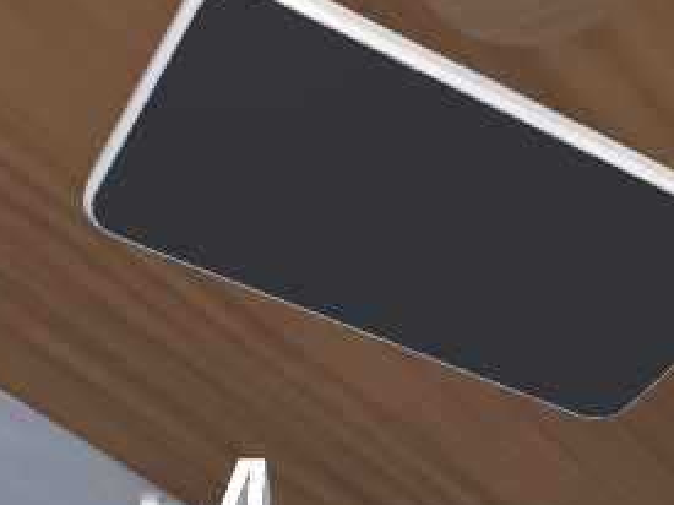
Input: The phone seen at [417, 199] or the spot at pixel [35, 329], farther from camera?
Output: The spot at pixel [35, 329].
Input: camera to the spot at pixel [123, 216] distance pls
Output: Roughly 22.1 centimeters.
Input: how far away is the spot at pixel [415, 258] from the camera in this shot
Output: Roughly 23.1 centimeters.
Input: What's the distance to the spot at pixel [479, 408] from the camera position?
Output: Roughly 27.9 centimeters.
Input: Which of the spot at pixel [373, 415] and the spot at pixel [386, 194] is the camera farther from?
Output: The spot at pixel [373, 415].
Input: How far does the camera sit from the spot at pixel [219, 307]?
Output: Roughly 25.2 centimeters.
